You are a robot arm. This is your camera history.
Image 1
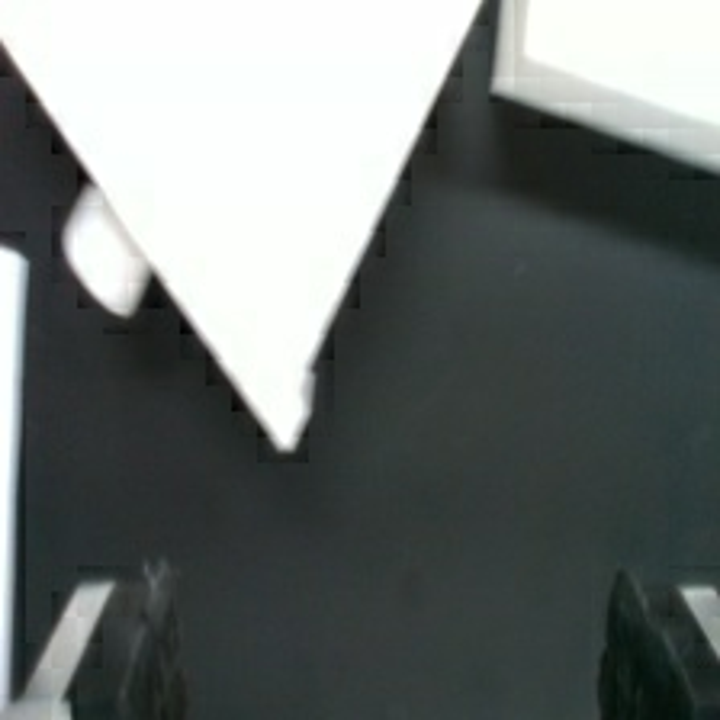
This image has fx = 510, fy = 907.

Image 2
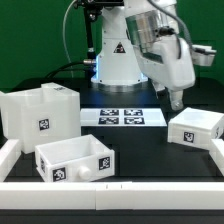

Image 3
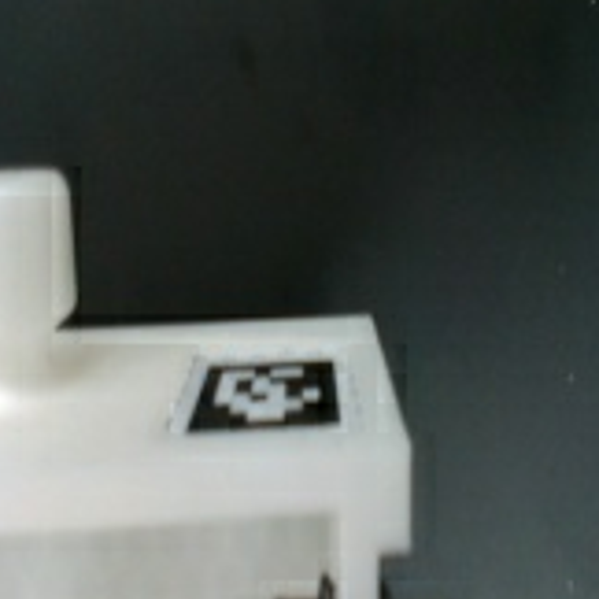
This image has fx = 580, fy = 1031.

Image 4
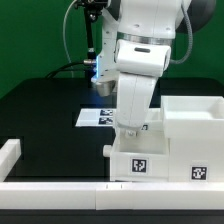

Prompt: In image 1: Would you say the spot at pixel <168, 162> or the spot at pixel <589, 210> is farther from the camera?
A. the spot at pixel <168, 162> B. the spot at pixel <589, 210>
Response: B

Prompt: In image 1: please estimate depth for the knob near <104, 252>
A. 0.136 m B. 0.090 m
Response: A

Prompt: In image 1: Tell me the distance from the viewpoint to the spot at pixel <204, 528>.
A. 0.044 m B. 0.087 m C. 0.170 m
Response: C

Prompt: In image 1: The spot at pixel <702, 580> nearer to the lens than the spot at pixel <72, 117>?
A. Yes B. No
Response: B

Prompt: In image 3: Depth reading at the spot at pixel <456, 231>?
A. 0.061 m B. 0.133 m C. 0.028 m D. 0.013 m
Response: B

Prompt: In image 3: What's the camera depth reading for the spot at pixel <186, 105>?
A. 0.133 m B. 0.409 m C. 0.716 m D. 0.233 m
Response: A

